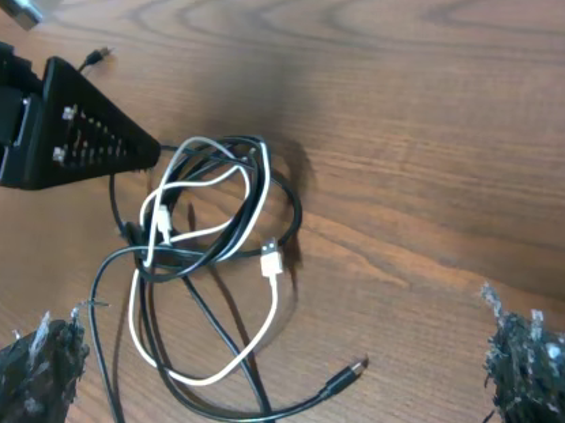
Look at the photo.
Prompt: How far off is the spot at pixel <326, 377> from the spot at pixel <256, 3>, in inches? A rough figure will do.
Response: 16 inches.

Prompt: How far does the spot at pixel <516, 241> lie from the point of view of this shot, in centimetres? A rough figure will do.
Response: 28 centimetres.

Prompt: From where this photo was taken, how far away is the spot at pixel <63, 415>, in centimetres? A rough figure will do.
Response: 9 centimetres.

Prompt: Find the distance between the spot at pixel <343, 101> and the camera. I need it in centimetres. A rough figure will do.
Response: 38 centimetres.

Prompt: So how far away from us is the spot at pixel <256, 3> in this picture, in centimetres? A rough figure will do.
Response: 49 centimetres.

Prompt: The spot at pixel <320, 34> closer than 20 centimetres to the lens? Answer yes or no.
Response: No.

